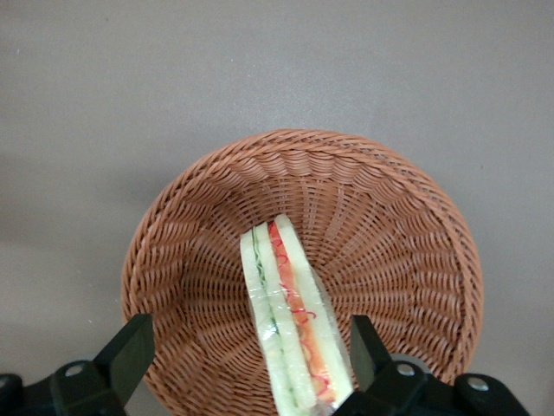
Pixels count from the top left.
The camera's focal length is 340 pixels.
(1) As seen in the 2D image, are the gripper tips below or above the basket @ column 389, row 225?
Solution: below
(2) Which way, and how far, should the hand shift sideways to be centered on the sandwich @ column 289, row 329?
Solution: 1.9 cm right
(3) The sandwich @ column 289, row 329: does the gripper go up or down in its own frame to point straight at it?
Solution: down
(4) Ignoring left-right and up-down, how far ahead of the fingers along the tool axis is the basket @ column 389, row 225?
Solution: 14.3 cm
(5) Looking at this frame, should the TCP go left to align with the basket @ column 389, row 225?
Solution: no
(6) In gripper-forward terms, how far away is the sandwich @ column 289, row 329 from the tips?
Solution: 6.2 cm
